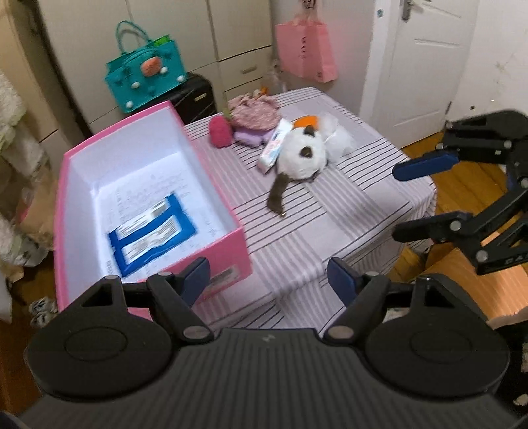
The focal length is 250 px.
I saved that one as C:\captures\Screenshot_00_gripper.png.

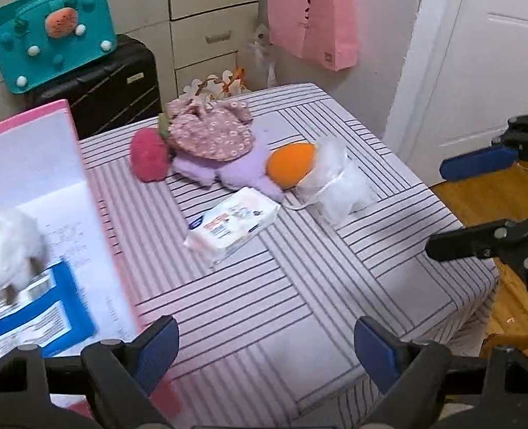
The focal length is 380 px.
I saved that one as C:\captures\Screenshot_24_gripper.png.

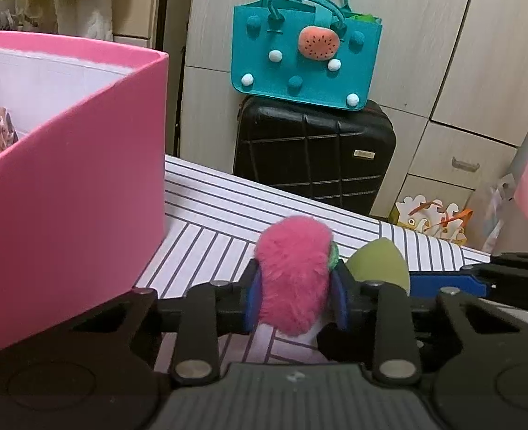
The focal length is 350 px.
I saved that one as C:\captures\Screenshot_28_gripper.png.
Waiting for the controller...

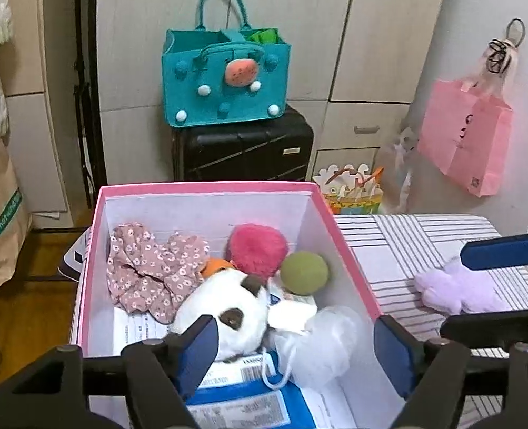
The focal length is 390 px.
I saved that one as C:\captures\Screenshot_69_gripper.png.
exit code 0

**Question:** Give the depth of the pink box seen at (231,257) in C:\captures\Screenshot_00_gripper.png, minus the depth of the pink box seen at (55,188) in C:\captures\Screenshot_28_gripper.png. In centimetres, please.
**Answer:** 13.7 centimeters

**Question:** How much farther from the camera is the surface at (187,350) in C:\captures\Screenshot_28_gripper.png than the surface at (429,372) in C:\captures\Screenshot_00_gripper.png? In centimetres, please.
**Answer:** 3.5 centimeters

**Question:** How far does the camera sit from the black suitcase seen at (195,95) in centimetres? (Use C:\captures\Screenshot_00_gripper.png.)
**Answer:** approx. 90.9 centimeters

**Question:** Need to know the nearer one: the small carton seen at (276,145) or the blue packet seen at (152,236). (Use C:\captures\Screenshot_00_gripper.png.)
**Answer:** the blue packet

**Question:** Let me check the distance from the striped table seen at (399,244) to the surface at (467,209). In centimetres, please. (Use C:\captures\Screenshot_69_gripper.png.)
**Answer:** approx. 73.8 centimeters

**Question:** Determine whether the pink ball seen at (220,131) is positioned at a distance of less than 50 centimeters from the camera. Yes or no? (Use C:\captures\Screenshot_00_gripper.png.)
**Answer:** yes

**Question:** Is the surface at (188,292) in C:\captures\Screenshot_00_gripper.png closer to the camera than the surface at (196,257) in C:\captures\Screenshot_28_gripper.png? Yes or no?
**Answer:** yes

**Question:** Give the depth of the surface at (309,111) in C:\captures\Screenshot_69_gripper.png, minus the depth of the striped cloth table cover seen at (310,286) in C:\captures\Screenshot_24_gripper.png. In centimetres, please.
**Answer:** 88.1 centimeters

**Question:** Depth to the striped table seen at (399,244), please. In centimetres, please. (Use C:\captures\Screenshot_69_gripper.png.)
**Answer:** approx. 49.4 centimeters

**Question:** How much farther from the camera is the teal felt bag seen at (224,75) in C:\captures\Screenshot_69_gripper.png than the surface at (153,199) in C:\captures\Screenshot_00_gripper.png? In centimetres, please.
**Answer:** 47.6 centimeters

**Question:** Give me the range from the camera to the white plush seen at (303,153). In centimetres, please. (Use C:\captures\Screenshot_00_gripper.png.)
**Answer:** approx. 33.2 centimeters

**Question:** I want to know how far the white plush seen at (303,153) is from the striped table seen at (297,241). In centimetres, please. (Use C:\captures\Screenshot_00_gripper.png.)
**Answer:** approx. 11.9 centimeters

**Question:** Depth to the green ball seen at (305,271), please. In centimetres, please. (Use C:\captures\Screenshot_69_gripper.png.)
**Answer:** approx. 33.9 centimeters

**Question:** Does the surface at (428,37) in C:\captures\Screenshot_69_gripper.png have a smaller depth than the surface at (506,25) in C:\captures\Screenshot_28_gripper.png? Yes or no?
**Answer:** no

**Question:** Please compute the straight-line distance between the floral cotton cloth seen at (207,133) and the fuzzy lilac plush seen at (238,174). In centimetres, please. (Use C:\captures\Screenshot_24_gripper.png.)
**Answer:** approx. 5.3 centimeters

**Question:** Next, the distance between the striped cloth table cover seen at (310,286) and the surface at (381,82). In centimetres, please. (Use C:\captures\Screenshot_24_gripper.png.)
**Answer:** approx. 77.0 centimeters

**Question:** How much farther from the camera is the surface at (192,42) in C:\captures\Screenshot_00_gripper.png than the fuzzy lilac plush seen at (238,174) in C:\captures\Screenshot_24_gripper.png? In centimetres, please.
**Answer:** 53.9 centimeters

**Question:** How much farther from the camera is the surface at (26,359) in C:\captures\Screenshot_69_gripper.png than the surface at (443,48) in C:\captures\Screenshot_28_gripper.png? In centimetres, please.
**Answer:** 17.9 centimeters

